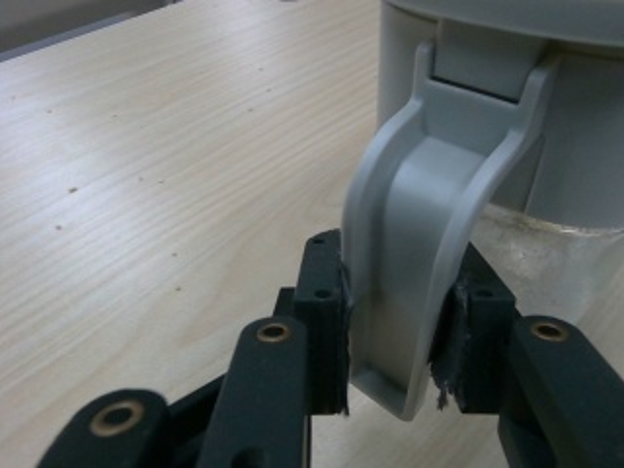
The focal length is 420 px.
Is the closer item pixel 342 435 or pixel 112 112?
pixel 342 435

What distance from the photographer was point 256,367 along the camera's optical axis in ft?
0.205

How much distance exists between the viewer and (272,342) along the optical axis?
0.224 feet

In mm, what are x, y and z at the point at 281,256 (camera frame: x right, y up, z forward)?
(-12, -10, 183)

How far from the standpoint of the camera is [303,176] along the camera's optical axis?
21.8cm

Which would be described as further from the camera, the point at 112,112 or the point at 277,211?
the point at 112,112

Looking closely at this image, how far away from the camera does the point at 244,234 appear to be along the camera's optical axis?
195mm

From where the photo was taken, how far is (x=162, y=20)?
1.308 ft

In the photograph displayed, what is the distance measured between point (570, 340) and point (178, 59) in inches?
13.43

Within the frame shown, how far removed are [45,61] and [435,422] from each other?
0.390 m

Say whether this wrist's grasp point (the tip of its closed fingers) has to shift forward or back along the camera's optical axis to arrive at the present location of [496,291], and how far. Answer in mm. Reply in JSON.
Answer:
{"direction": "back", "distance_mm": 41}

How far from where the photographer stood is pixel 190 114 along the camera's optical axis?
27.4cm

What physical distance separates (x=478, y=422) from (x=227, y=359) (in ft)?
0.285

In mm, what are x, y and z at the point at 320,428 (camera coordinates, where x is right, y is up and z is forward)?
(3, -61, 132)

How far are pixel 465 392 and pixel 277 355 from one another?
3.5cm

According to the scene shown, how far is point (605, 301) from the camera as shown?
14.6 centimetres

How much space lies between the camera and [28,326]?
17.5 cm

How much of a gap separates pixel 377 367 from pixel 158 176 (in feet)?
0.602

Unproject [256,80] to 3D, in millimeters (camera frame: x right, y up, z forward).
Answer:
(-38, 105, 295)

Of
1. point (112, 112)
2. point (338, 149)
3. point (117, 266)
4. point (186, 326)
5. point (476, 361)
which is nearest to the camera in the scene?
point (476, 361)

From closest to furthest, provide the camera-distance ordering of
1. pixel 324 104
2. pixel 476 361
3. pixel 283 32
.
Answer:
pixel 476 361 < pixel 324 104 < pixel 283 32

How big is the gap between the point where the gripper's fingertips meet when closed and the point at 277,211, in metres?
0.099

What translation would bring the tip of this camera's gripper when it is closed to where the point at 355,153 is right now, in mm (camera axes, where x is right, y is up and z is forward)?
(4, 51, 114)

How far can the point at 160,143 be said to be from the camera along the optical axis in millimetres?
255

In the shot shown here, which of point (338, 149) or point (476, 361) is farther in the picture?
point (338, 149)

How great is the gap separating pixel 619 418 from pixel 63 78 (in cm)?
38.3

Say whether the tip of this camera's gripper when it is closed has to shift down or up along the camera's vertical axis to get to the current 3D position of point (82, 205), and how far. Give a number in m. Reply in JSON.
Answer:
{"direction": "up", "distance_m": 0.022}
